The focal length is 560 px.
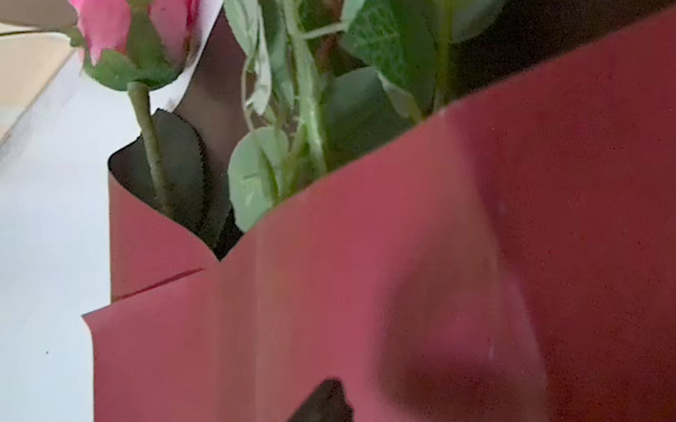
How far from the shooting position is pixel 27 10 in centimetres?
45.5

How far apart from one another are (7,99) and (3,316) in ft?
0.56

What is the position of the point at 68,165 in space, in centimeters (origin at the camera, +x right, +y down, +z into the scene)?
(-16.0, -3.3, 42.9)

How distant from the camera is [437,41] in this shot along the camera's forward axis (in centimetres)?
12.0

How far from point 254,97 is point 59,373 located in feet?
1.01

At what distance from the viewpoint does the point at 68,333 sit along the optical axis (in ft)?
1.37

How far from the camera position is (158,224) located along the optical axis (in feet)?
0.89

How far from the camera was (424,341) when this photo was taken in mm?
107

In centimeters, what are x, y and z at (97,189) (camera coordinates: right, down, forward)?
(-12.9, -1.7, 38.6)

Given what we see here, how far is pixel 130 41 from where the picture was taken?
0.853ft

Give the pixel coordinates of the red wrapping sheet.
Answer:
[571, 210]

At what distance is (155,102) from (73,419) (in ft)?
0.59

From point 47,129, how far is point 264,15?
352 millimetres

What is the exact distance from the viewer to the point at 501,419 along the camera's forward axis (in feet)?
0.32

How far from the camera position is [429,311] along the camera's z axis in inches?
4.12
